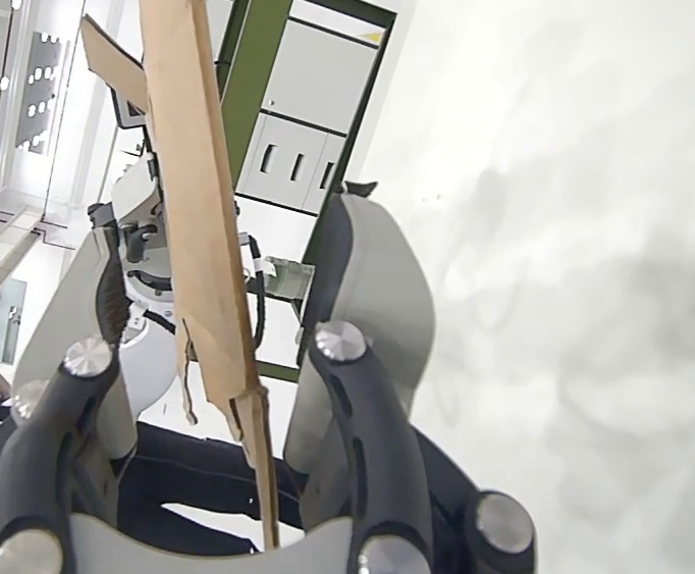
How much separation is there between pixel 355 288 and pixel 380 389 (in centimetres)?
2.2

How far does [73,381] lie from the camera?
0.08 m

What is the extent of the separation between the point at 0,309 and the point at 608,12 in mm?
7210

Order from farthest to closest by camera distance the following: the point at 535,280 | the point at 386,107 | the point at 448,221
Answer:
the point at 386,107
the point at 448,221
the point at 535,280

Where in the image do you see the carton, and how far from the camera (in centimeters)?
(184,121), 11.1 centimeters

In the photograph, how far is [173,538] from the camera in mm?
908

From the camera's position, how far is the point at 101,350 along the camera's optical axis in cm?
8.2

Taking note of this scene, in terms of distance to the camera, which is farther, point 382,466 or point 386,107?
point 386,107

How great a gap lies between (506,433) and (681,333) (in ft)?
0.43

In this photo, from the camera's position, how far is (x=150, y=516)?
903mm

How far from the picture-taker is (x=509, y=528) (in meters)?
0.08

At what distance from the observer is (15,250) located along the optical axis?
566.1 cm

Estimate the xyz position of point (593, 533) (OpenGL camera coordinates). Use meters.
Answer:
(0.124, -0.127, -0.291)

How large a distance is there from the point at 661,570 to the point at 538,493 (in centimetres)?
7.7

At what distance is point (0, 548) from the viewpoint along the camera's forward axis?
2.11 inches

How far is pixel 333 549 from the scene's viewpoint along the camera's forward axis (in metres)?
0.07

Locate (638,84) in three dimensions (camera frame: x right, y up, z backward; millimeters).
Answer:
(162, 114, -298)

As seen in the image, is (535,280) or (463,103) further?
(463,103)
